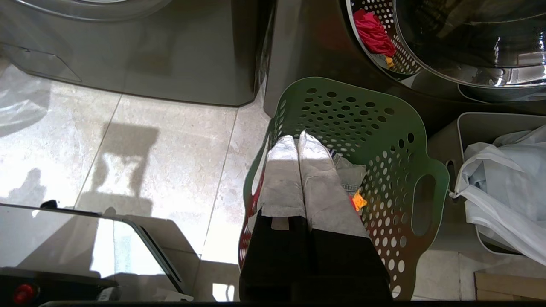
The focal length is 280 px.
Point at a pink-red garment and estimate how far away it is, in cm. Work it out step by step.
Position in the image: (376, 39)
Endpoints: (362, 40), (383, 28)
Size in the image = sqrt((383 - 362)^2 + (40 - 28)^2) = 24 px
Actual size: about 3.6 cm
Depth = focal length * actual size / size in the image = 280 * 3.6 / 24 = 42.0 cm
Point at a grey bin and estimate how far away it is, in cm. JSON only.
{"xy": [478, 127], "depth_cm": 55.4}
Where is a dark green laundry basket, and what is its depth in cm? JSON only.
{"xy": [363, 122], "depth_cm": 58.4}
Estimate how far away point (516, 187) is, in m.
0.44
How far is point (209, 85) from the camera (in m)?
0.69
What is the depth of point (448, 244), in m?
0.53
